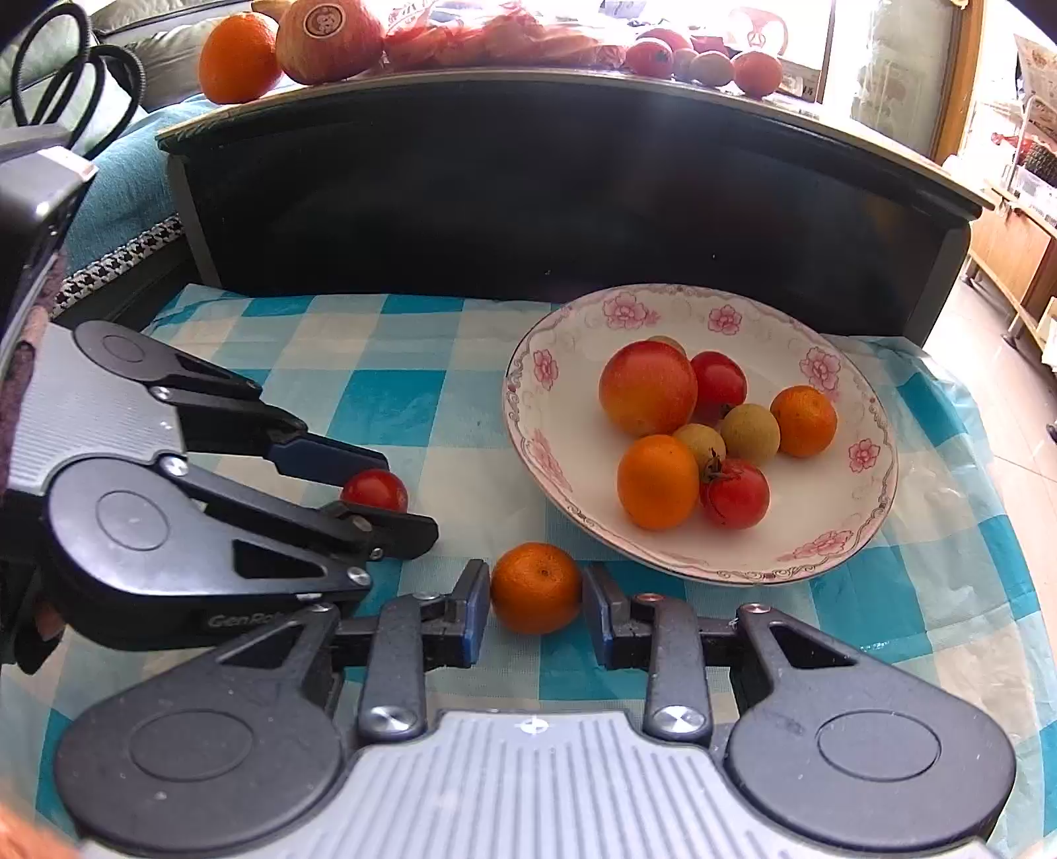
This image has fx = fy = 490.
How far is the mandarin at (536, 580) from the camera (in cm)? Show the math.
Physical size ≈ 2.8 cm
Edge pixels: (536, 542), (536, 635)
Size in pixels = 635 - 542 = 93 px
Distance from the camera = focal length * physical size / size in pixels = 490 * 2.8 / 93 = 14.8 cm
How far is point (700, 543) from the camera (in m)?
0.18
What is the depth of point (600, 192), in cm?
25.4
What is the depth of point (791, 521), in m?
0.19
